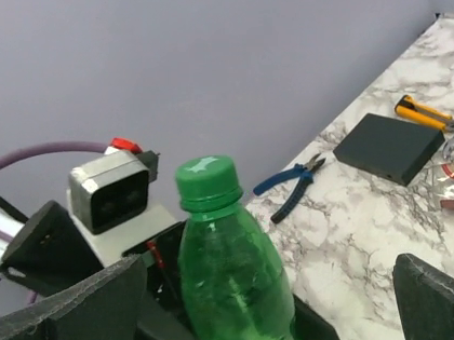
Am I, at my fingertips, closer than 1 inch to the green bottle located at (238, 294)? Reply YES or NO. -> NO.
